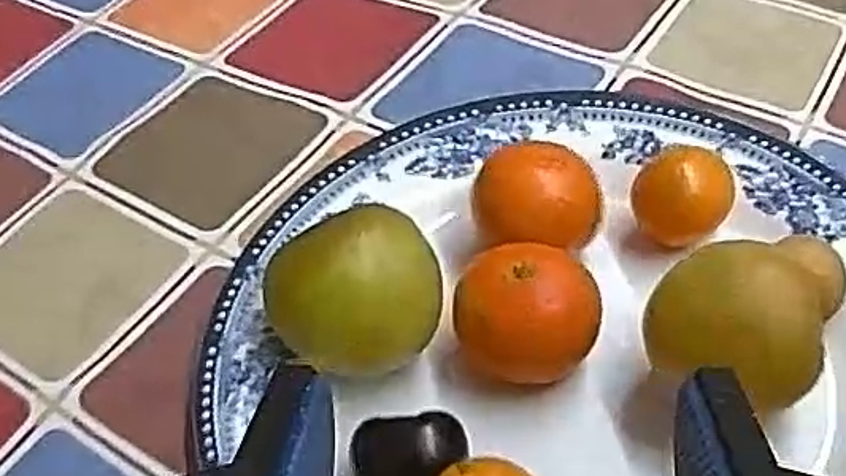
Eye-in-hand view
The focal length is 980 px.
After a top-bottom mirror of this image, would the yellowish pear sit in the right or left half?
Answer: right
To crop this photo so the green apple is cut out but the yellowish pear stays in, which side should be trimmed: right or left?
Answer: left
